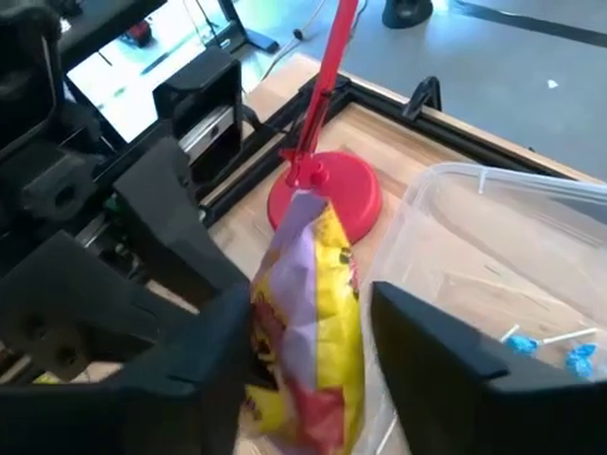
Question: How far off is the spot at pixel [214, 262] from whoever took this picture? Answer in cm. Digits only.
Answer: 12.8

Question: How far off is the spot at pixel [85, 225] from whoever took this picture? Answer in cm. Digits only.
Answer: 13.3

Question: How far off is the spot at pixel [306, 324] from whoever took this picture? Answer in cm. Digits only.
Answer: 9.4

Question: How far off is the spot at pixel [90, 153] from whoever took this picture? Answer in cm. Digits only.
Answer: 13.4

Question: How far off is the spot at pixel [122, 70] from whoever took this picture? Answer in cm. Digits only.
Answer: 265.4

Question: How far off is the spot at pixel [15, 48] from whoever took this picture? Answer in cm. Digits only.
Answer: 9.7

